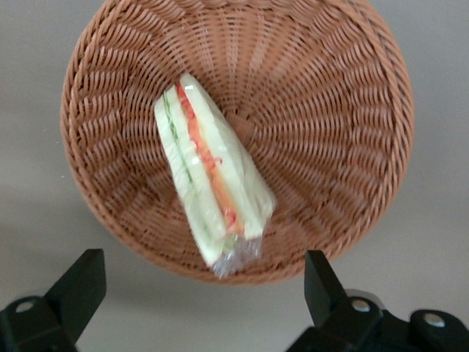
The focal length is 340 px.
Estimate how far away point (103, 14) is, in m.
0.255
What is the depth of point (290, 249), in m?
0.333
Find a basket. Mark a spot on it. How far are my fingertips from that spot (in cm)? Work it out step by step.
Where the fingertips would meet: pixel (207, 255), depth ≈ 16.3 cm
Basket: pixel (297, 60), depth ≈ 29.9 cm
Ahead = object depth - fingertip depth = 29.9 - 16.3 = 13.6 cm
Right of the fingertips ≈ 6.9 cm
Down from the fingertips ≈ -12.8 cm
Total distance = sqrt(ahead^2 + right^2 + down^2) = sqrt(13.6^2 + 6.9^2 + (-12.8)^2) = 19.9 cm
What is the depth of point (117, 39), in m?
0.276
